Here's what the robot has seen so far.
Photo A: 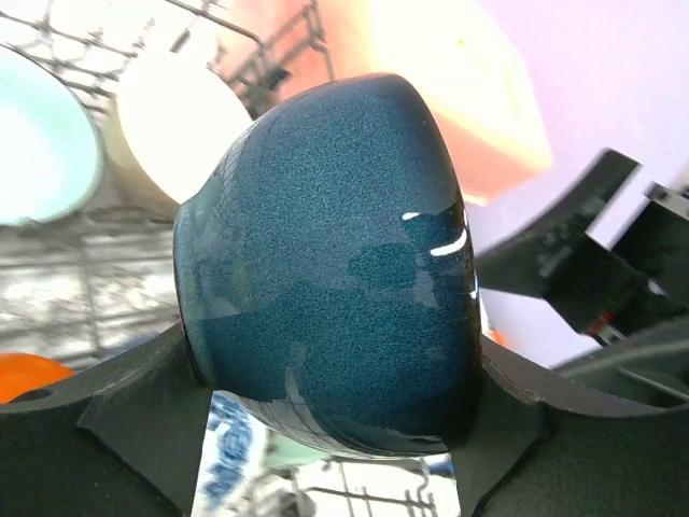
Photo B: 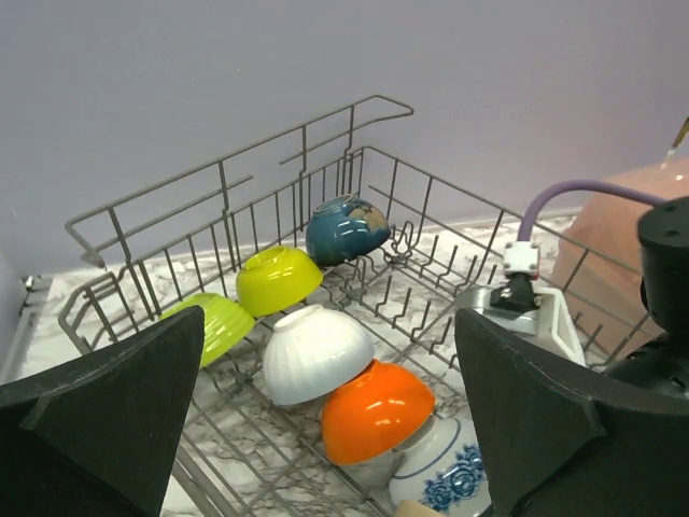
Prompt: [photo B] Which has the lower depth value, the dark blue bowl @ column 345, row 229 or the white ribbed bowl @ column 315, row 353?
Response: The white ribbed bowl, it seems.

